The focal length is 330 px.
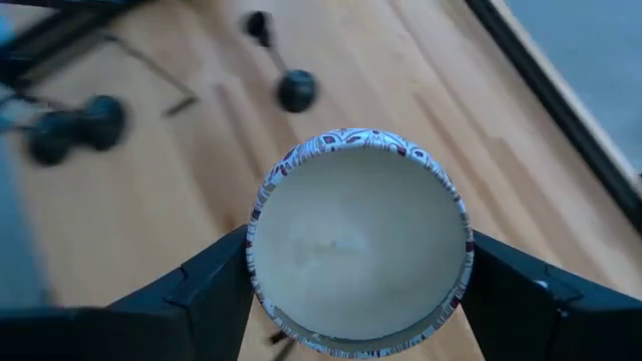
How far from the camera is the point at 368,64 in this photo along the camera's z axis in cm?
49.9

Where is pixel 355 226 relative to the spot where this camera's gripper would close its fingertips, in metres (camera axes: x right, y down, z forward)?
(-0.003, -0.006, -0.018)

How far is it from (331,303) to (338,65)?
0.467 m

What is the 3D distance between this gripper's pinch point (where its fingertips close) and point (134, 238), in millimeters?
332

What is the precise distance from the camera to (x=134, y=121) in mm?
376

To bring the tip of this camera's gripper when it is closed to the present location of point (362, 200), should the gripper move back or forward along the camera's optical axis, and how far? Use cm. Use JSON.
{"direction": "back", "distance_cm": 2.1}

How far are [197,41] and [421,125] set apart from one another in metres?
0.406

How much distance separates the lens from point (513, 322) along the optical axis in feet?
0.238

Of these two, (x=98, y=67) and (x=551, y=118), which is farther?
(x=98, y=67)

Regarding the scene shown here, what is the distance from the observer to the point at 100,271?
0.352 metres

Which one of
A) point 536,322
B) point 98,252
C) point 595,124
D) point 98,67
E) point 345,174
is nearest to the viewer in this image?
point 536,322

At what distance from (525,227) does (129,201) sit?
0.491 meters

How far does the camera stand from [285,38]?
530 mm

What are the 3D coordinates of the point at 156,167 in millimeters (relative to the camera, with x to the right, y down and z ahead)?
(-191, -14, 362)

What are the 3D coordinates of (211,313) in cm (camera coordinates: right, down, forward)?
(-2.5, 2.8, 6.8)

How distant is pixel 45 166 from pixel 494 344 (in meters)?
0.491

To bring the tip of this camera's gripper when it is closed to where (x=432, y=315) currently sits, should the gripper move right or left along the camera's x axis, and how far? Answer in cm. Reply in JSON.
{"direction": "right", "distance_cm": 1.8}

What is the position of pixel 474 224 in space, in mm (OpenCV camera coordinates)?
(201, 59, 439)

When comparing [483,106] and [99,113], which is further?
[483,106]

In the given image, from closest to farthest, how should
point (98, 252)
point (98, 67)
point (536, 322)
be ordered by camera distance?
1. point (536, 322)
2. point (98, 252)
3. point (98, 67)

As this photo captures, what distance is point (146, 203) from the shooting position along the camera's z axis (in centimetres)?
35.7

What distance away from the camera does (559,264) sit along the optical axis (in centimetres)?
41.4

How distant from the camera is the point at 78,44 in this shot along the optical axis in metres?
0.596

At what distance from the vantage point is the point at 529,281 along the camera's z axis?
67 mm

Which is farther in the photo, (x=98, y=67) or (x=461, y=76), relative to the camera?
(x=98, y=67)

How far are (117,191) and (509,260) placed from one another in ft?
1.324

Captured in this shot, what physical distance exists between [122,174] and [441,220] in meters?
0.387
